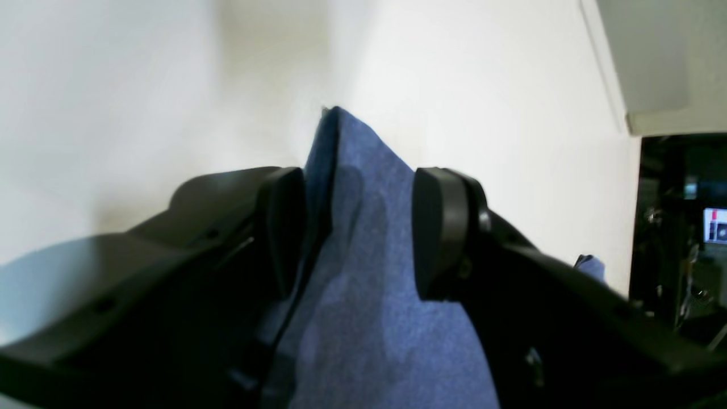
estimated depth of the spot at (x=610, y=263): 43.8cm
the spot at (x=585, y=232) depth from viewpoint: 35.9cm
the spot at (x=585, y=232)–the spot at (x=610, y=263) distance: 13.3cm
